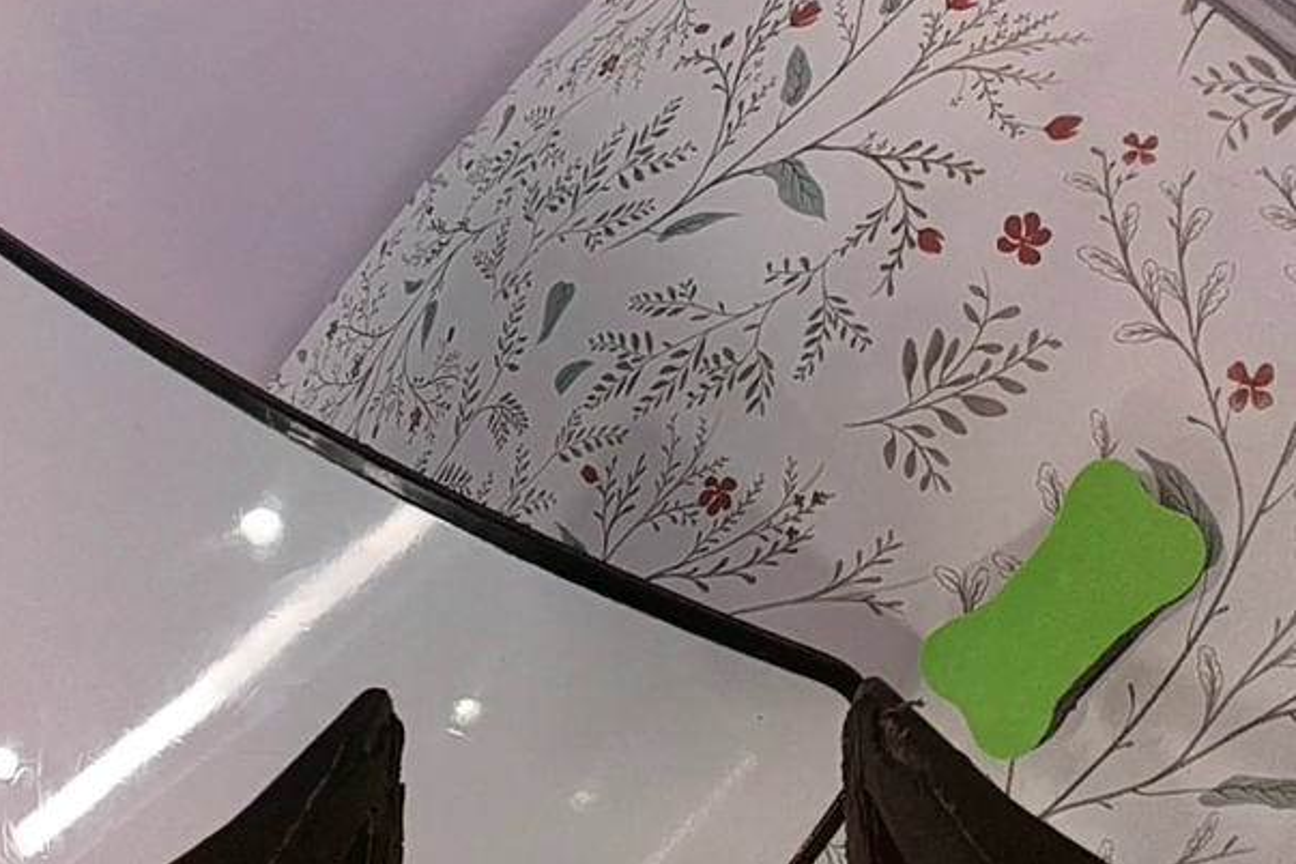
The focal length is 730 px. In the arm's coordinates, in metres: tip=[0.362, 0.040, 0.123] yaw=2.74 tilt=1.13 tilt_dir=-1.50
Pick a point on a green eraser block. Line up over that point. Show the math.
Green eraser block: pixel (1116, 557)
Where the gripper would land: (924, 694)
Offset right in the image ≈ 0.059 m
Offset up in the image ≈ 0.022 m
Image right, in the arm's axes = (cos(yaw), sin(yaw)) = (cos(2.74), sin(2.74)) = (-0.920, 0.391)
Image up, in the arm's axes = (-sin(yaw), cos(yaw)) = (-0.391, -0.920)
Move = offset right × image right + offset up × image up = 0.059 × (-0.920, 0.391) + 0.022 × (-0.391, -0.920) = (-0.063, 0.003) m
Target = tip + move = (0.362, 0.040) + (-0.063, 0.003) = (0.299, 0.043) m
Length of the move = √((-0.063)² + 0.003²) = 0.063 m
Lined up before the move (within 0.02 m)? 0.063 ≥ 0.02, so no
